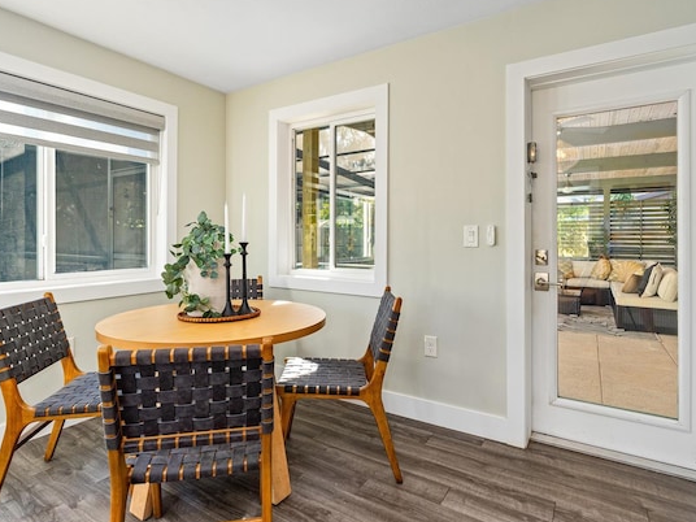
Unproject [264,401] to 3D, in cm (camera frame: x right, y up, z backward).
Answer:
(-25, -42, -117)

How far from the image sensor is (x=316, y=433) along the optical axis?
2.33 m

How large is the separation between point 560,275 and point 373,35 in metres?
1.80

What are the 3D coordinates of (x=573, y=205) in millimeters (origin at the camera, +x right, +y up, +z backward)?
(1245, 306, -2242)

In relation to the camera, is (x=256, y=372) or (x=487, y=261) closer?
(x=256, y=372)

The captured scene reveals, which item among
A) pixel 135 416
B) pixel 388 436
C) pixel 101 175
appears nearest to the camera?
pixel 135 416

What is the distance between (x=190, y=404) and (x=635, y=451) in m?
2.22

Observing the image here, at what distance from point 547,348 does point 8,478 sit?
9.26 ft

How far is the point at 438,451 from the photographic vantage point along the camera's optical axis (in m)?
2.16

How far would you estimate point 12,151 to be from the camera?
2208 millimetres

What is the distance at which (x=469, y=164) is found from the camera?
7.62ft

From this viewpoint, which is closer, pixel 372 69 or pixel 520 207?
pixel 520 207

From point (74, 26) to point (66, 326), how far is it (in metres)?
1.77

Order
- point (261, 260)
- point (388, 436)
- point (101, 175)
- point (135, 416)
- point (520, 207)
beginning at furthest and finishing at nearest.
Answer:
point (261, 260) → point (101, 175) → point (520, 207) → point (388, 436) → point (135, 416)

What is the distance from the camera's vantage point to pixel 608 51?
1.96 meters

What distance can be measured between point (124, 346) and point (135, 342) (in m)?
0.06

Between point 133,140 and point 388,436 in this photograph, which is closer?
point 388,436

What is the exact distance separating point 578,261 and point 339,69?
196cm

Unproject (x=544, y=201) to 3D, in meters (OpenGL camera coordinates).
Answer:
(1.11, 0.33, -2.28)

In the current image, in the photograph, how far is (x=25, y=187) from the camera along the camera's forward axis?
2.27 metres

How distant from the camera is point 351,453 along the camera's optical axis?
6.92 ft

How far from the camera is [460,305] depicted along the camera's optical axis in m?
2.39

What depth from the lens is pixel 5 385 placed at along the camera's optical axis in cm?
154
